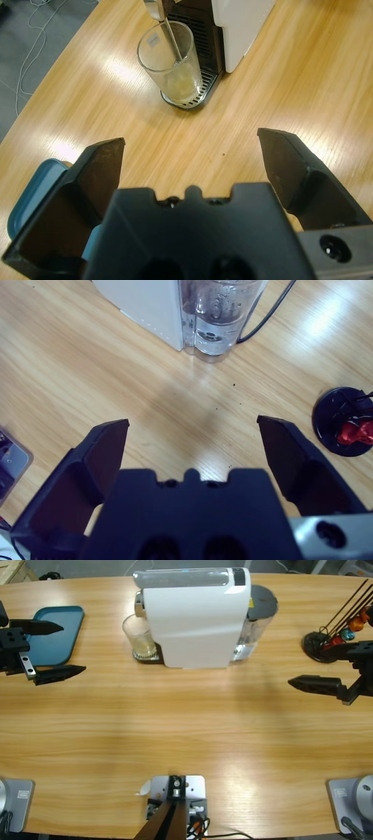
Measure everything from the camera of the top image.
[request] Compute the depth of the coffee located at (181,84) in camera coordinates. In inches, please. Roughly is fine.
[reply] Seen from the camera, the coffee located at (181,84) lies at a depth of 9in.
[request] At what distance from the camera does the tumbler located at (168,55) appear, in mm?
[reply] The camera sees the tumbler located at (168,55) at a depth of 259mm.
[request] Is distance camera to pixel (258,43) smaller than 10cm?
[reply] No
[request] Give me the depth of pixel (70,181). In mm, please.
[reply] The camera is separated from pixel (70,181) by 70mm.
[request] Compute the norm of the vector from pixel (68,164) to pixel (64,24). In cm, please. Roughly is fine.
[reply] Straight-line distance, pixel (68,164) to pixel (64,24): 214cm.
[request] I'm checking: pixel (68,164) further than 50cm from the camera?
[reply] No
